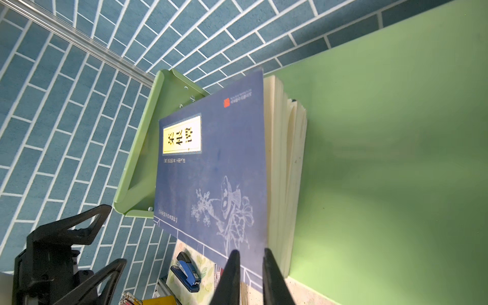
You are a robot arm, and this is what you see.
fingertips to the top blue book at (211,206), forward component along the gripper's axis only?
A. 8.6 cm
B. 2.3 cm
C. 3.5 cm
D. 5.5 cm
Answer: D
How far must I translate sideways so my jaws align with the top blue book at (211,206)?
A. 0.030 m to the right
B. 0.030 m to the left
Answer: B
